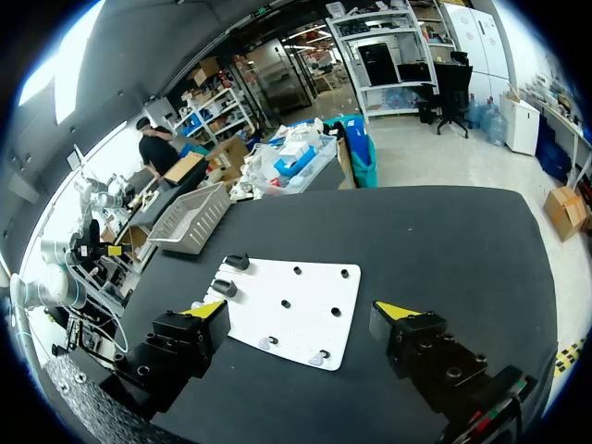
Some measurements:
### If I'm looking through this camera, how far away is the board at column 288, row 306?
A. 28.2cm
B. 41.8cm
A

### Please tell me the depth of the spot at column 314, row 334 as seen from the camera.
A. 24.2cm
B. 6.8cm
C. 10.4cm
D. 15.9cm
A

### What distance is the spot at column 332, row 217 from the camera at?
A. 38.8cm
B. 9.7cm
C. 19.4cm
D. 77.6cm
A

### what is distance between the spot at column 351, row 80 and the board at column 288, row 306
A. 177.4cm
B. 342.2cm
B

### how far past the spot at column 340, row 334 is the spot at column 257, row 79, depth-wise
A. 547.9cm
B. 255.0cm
B

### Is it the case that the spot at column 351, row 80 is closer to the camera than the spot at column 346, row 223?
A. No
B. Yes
A

